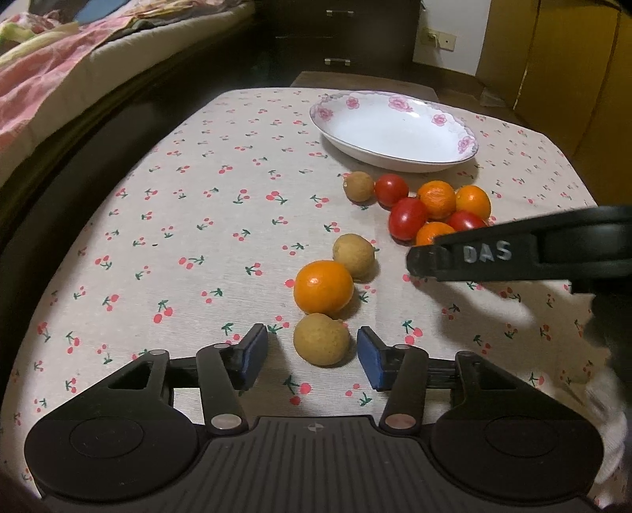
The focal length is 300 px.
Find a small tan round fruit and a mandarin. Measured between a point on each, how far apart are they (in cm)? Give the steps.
Small tan round fruit: pixel (321, 339), depth ≈ 15.0 cm
Mandarin: pixel (323, 285), depth ≈ 16.4 cm
Gap across the image ≈ 2.7 cm
Depth gap = 16.4 - 15.0 = 1.4 cm
Straight-line distance = √(gap across the image² + depth gap²) = √(2.7² + 1.4²) = 3.0 cm
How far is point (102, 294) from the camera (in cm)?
18.1
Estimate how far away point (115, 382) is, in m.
0.07
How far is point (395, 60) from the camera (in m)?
0.88
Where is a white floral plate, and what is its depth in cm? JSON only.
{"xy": [389, 130], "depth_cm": 32.5}
